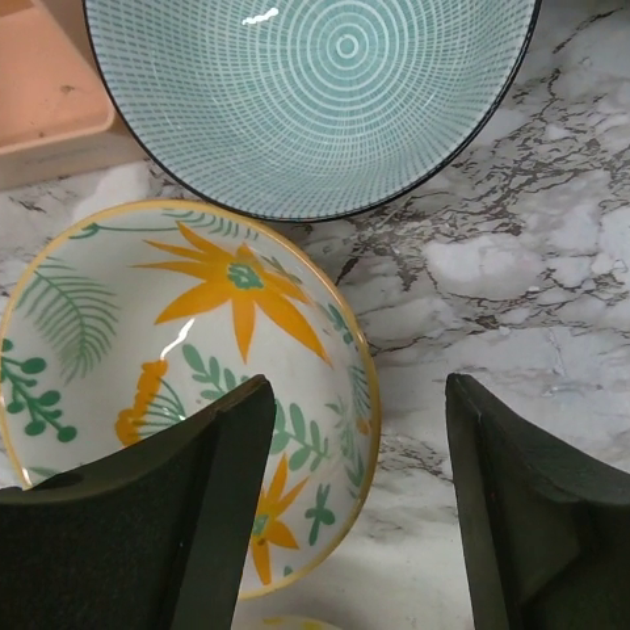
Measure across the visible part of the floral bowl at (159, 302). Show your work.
Physical span ≈ 11.8 cm
Edges: (16, 287), (372, 475)
Span in pixels = √((372 − 16)² + (475 − 287)²) = 403 px
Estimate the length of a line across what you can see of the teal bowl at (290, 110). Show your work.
Physical span ≈ 9.4 cm
Edges: (120, 110), (494, 110)
Span in pixels = 494 − 120 = 374 px
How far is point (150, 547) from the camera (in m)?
0.070
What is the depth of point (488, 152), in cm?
17.3
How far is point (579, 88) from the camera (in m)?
0.165
